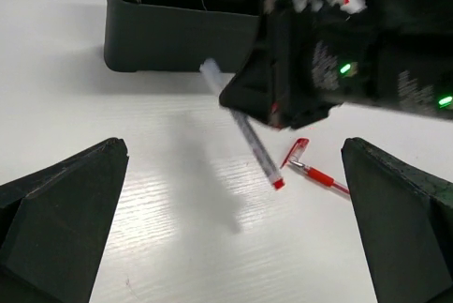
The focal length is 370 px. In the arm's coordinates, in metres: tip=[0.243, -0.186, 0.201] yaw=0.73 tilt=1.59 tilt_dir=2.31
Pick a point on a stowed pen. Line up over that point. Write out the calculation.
Stowed pen: at (209, 68)
Spot straight below the gripper: (152, 273)
Error right in the picture ≈ 0.017 m
Error up in the picture ≈ 0.184 m
Picture right, in the arm's axes = (cos(yaw), sin(yaw)) = (cos(0.73), sin(0.73)) = (0.745, 0.667)
Picture up, in the arm's axes = (-sin(yaw), cos(yaw)) = (-0.667, 0.745)
Move = error right × picture right + error up × picture up = 0.017 × (0.745, 0.667) + 0.184 × (-0.667, 0.745) = (-0.110, 0.148) m
New position = tip + move = (0.243, -0.186) + (-0.110, 0.148) = (0.133, -0.038) m
Distance to move = √((-0.110)² + 0.148²) = 0.184 m
Already lined up (within 0.02 m)? 0.184 ≥ 0.02, so no
